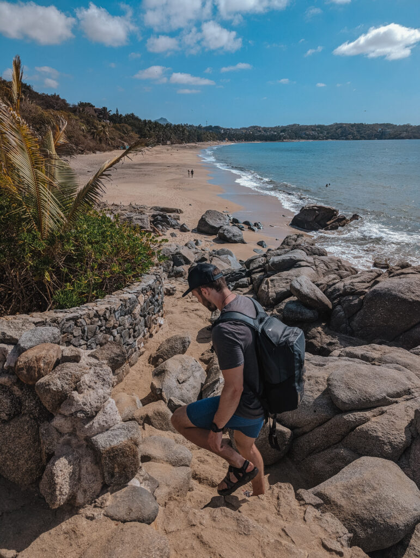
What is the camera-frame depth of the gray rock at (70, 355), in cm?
326.8
